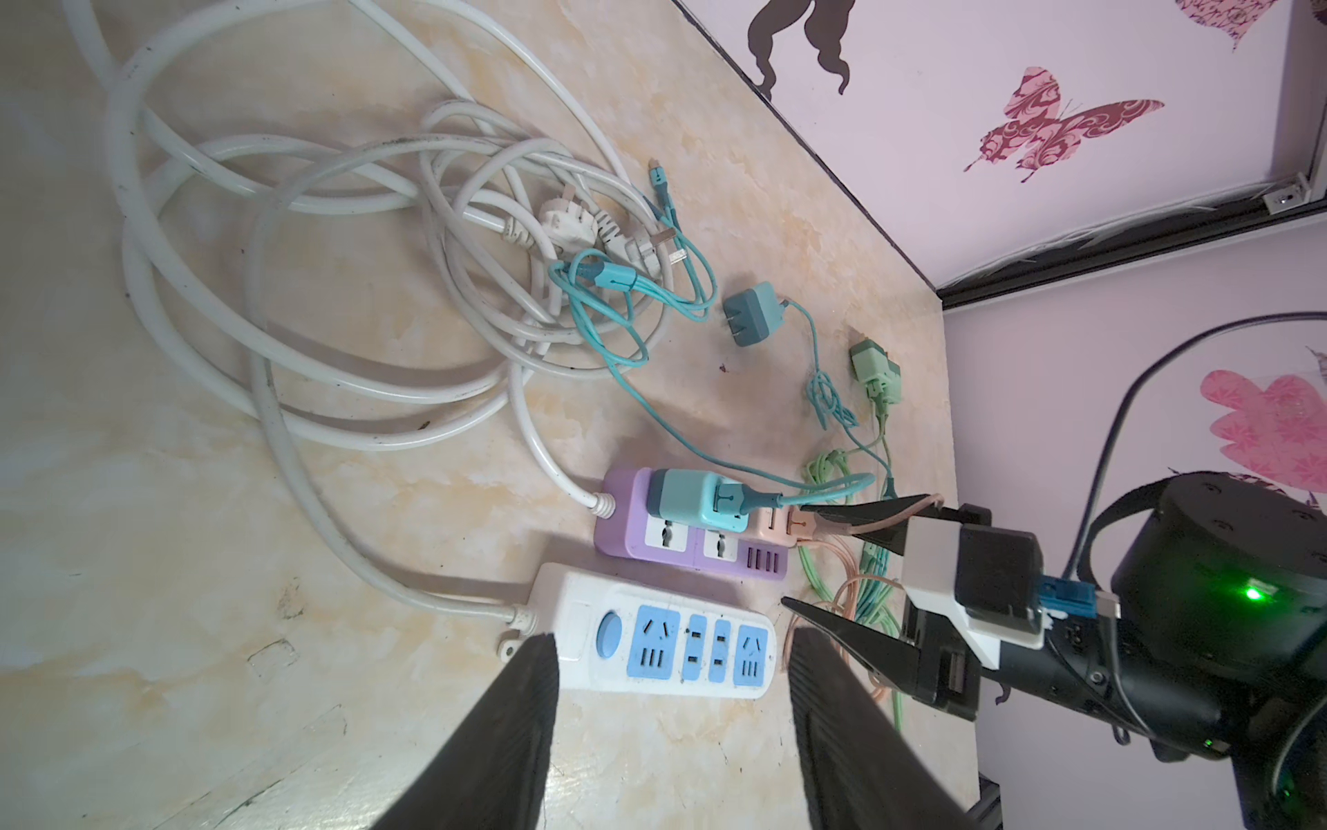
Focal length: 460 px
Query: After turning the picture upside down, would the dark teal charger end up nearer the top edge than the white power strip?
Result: no
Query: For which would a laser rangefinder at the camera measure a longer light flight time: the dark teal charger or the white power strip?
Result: the dark teal charger
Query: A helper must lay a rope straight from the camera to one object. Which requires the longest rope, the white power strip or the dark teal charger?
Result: the dark teal charger
